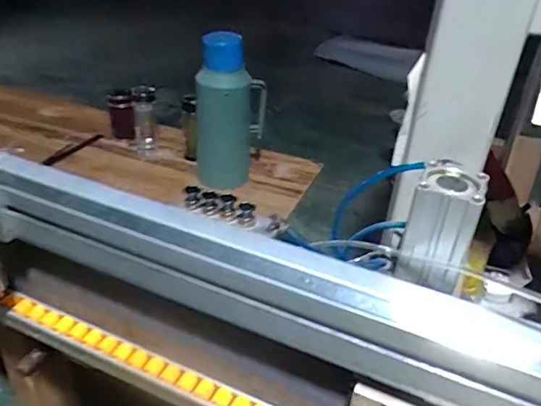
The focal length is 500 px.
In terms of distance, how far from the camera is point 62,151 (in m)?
1.518

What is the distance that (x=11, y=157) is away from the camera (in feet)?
2.212

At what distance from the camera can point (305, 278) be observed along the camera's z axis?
51.4 cm

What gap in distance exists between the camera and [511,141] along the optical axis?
256.9cm

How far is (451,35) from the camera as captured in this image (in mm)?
787

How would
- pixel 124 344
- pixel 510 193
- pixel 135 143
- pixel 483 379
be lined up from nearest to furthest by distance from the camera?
pixel 483 379
pixel 124 344
pixel 510 193
pixel 135 143

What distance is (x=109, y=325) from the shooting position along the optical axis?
2.508ft

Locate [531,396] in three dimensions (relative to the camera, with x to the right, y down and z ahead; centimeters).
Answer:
(24.2, 17.9, 46.1)

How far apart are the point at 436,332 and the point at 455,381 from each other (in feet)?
0.174

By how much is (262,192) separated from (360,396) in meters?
0.908

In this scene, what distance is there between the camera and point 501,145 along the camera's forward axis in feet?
8.468

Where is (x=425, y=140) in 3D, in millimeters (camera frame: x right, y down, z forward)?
(273, -110, 876)

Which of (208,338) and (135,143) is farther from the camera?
(135,143)

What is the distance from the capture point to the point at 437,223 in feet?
1.635

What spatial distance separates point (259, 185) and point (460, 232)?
38.30 inches

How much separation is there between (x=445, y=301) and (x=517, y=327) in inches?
2.70

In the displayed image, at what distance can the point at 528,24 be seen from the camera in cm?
76.3

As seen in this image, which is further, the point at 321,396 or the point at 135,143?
the point at 135,143

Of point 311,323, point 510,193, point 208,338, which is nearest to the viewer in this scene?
point 311,323

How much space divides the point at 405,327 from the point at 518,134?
238.8cm

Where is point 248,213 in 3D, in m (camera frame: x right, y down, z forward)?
(-0.026, 0.012, 0.583)

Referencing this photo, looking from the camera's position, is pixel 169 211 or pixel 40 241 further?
pixel 40 241

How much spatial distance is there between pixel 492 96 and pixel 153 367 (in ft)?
2.218
